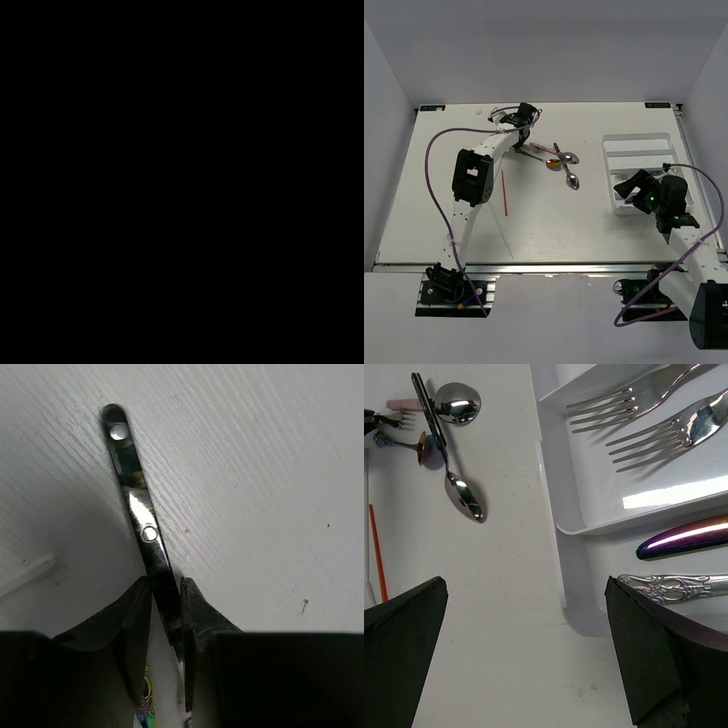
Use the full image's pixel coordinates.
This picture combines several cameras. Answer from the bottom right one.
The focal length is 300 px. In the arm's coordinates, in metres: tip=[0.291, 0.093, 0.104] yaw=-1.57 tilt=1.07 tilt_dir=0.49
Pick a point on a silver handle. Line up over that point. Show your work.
Silver handle: pixel (697, 584)
Where the gripper would land: (610, 573)
Gap right in the picture ~ 0.059 m
Gap up in the picture ~ -0.003 m
Picture right, in the arm's axes = (cos(yaw), sin(yaw)) = (cos(-1.57), sin(-1.57)) = (0.001, -1.000)
Picture up, in the arm's axes = (-sin(yaw), cos(yaw)) = (1.000, 0.001)
Move = gap right * picture right + gap up * picture up = 0.059 * (0.001, -1.000) + (-0.003) * (1.000, 0.001) = (-0.003, -0.059) m
Goal = tip + move = (0.291, 0.093) + (-0.003, -0.059) = (0.288, 0.034) m
Distance to move = sqrt((-0.003)**2 + (-0.059)**2) = 0.059 m
Lined up already (within 0.02 m)? 0.059 >= 0.02, so no
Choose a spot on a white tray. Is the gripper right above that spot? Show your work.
White tray: pixel (551, 477)
Where the gripper would land: (610, 573)
Gap right in the picture ~ -0.026 m
Gap up in the picture ~ 0.067 m
Picture right, in the arm's axes = (cos(yaw), sin(yaw)) = (cos(-1.57), sin(-1.57)) = (0.001, -1.000)
Picture up, in the arm's axes = (-sin(yaw), cos(yaw)) = (1.000, 0.001)
Move = gap right * picture right + gap up * picture up = -0.026 * (0.001, -1.000) + 0.067 * (1.000, 0.001) = (0.067, 0.026) m
Goal = tip + move = (0.291, 0.093) + (0.067, 0.026) = (0.358, 0.119) m
Distance to move = sqrt(0.067**2 + 0.026**2) = 0.072 m
Lined up (within 0.02 m)? 0.072 >= 0.02, so no
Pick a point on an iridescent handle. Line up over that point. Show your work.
Iridescent handle: pixel (708, 532)
Where the gripper would land: (610, 573)
Gap right in the picture ~ 0.065 m
Gap up in the picture ~ 0.028 m
Picture right, in the arm's axes = (cos(yaw), sin(yaw)) = (cos(-1.57), sin(-1.57)) = (0.001, -1.000)
Picture up, in the arm's axes = (-sin(yaw), cos(yaw)) = (1.000, 0.001)
Move = gap right * picture right + gap up * picture up = 0.065 * (0.001, -1.000) + 0.028 * (1.000, 0.001) = (0.028, -0.065) m
Goal = tip + move = (0.291, 0.093) + (0.028, -0.065) = (0.319, 0.028) m
Distance to move = sqrt(0.028**2 + (-0.065)**2) = 0.071 m
Lined up already (within 0.02 m)? 0.071 >= 0.02, so no
